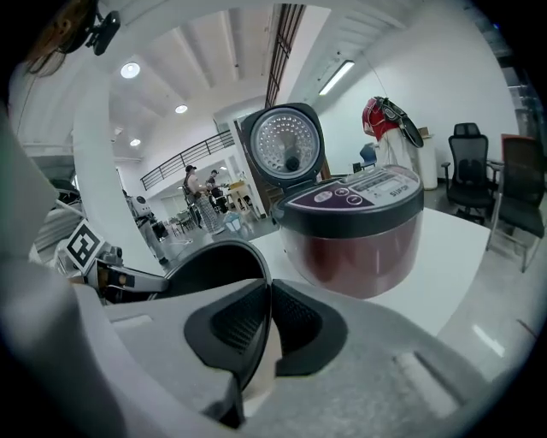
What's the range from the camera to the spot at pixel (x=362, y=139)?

232.5 cm

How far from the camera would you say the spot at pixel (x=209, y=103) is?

458.4 cm

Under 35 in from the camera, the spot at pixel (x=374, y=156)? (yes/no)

no

